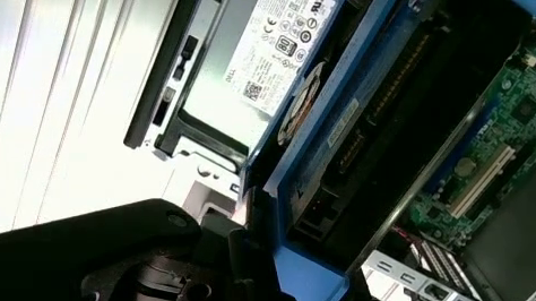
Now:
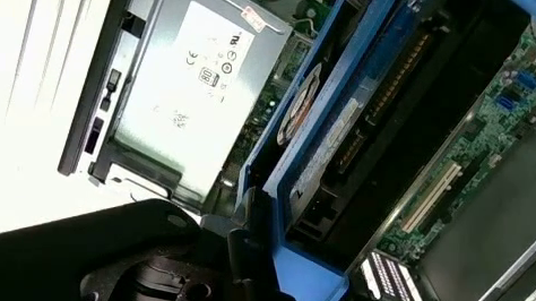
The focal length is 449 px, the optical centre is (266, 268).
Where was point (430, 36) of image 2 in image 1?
moved
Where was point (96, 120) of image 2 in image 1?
[167, 90]
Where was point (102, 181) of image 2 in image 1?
[169, 155]
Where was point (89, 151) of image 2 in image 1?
[158, 122]
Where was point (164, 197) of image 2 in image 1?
[229, 172]
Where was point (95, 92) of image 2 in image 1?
[170, 59]
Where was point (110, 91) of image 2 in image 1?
[184, 58]
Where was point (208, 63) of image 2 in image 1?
[286, 31]
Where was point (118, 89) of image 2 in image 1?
[193, 57]
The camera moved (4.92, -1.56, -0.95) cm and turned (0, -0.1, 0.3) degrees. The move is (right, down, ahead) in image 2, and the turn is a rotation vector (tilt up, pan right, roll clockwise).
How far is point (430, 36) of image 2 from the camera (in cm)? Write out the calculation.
In image 1: it moved, so can't triangulate
Estimated depth ≈ 11.1 cm
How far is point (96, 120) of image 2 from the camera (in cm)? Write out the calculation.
In image 1: (167, 90)
Lens distortion: small
Corrected for the turn = (167, 90) rotated by (0, 0.1, -0.3) degrees = (167, 91)
Shift in x = 167 - 96 = 71 px
Pixels from centre = 167 - 266 = -99 px
Depth = (focal length · move right - pixels from centre · move ahead) / shift = (449 · 4.92 - (-99) · (-0.95)) / 71 = (2209.08 - 94.05) / 71 = 2115.03 / 71 = 29.8 cm
